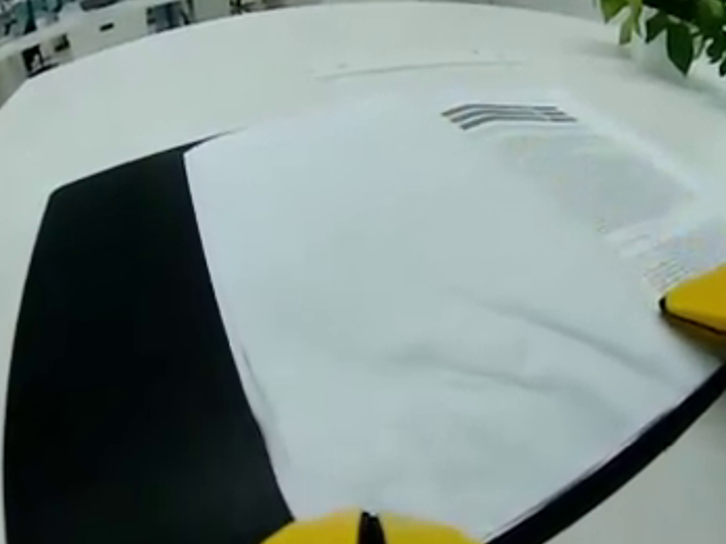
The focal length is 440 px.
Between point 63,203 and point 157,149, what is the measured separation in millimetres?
86

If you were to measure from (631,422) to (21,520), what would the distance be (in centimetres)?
22.7

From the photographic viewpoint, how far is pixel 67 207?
25.4 cm

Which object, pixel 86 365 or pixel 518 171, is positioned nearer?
pixel 86 365

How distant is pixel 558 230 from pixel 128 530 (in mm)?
232

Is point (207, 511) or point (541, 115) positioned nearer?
point (207, 511)

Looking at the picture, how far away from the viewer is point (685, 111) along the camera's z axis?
0.473 meters

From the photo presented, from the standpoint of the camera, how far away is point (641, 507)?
0.374ft

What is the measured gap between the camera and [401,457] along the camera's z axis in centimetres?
12.9

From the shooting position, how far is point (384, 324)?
17.1 centimetres

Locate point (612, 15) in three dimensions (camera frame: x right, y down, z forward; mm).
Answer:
(539, -581, 734)

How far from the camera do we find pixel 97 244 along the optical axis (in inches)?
8.66

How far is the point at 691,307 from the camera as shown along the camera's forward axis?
0.487 ft

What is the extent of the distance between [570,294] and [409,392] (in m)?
0.089

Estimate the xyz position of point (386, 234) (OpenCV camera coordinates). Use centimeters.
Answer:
(1.2, -1.8, 21.4)

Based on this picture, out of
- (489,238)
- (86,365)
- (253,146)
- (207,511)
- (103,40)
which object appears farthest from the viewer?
(103,40)

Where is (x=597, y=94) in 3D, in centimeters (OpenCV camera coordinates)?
(28.1, -22.1, 44.9)

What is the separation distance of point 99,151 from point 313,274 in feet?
0.859

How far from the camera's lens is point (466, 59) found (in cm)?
50.5

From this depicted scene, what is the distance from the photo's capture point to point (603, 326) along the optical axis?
16.6 centimetres

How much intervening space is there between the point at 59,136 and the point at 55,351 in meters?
0.320

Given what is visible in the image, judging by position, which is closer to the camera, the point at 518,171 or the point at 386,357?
the point at 386,357

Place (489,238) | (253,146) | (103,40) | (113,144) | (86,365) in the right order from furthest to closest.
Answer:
(103,40)
(113,144)
(253,146)
(489,238)
(86,365)
